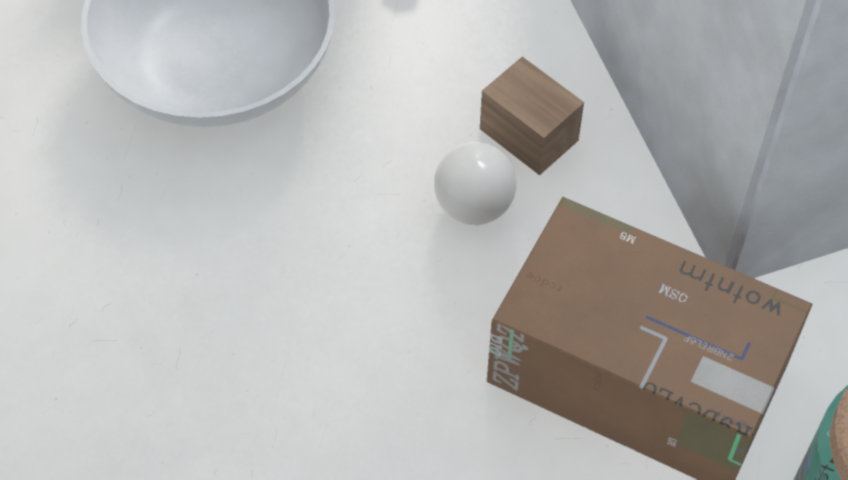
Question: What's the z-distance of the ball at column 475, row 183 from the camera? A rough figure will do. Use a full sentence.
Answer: The depth of the ball at column 475, row 183 is 837mm.

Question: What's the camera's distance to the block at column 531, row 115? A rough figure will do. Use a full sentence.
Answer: Along the camera's viewing axis, the block at column 531, row 115 is 865mm out.

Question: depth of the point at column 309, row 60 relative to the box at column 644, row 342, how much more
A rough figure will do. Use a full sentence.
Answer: The depth gap between the box at column 644, row 342 and the farther point at column 309, row 60 is 141mm.

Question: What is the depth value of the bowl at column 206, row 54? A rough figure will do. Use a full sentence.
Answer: Seen from the camera, the bowl at column 206, row 54 lies at a depth of 923mm.

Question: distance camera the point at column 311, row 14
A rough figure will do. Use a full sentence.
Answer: From the lens, the point at column 311, row 14 is about 917mm away.

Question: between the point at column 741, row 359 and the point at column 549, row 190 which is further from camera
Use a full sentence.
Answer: Between the point at column 741, row 359 and the point at column 549, row 190, the more distant from the lens is the point at column 549, row 190.

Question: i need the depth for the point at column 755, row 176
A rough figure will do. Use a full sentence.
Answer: The point at column 755, row 176 lies at roughly 771mm from the camera.

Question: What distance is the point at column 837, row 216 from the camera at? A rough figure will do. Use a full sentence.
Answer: The distance between the camera and the point at column 837, row 216 comes out to 828mm.

